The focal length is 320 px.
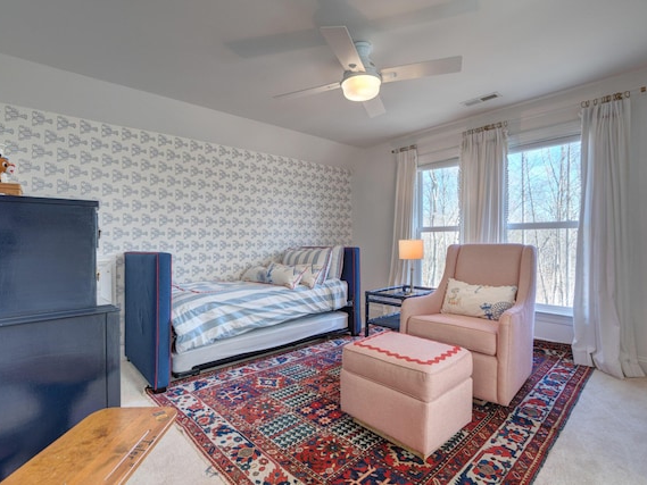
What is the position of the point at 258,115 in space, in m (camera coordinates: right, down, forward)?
(-0.70, -1.38, 3.50)

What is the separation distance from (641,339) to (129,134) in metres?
4.79

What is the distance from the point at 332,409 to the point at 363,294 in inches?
115

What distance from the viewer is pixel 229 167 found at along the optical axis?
12.3 ft

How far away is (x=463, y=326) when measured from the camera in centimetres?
216

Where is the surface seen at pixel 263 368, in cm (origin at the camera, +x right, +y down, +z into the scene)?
(-50, 104, 268)

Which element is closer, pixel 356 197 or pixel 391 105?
pixel 391 105

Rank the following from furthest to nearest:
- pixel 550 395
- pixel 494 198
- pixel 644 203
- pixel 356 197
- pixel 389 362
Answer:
pixel 356 197 > pixel 494 198 > pixel 644 203 > pixel 550 395 > pixel 389 362

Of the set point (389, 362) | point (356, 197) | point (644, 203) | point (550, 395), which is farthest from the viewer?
point (356, 197)

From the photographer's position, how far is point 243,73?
104 inches

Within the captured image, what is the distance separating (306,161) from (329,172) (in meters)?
0.43

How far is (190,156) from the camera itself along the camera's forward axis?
3462 millimetres

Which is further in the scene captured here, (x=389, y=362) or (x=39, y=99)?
(x=39, y=99)

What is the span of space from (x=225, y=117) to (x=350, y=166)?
212 cm

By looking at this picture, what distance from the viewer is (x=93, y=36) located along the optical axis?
85.2 inches

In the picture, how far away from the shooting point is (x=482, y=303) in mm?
2416

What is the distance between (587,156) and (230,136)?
11.5 feet

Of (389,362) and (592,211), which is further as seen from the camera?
(592,211)

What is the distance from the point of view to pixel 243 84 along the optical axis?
282 centimetres

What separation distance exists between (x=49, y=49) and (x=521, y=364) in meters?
3.89

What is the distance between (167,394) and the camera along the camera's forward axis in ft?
7.28

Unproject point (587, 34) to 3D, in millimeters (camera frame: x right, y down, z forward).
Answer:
(1772, -1398, 2128)

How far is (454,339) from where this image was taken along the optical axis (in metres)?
2.17
